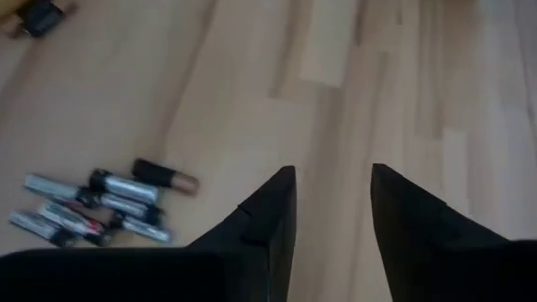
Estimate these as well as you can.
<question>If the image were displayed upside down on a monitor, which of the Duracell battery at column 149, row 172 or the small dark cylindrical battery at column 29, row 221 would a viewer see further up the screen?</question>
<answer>the small dark cylindrical battery</answer>
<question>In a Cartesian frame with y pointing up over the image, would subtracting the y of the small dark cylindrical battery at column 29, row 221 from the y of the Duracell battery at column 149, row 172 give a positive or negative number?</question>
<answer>positive</answer>
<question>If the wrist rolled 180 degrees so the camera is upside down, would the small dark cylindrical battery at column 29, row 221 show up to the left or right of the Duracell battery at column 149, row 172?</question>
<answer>right</answer>
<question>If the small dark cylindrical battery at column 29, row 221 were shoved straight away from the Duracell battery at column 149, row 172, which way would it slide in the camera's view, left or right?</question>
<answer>left</answer>
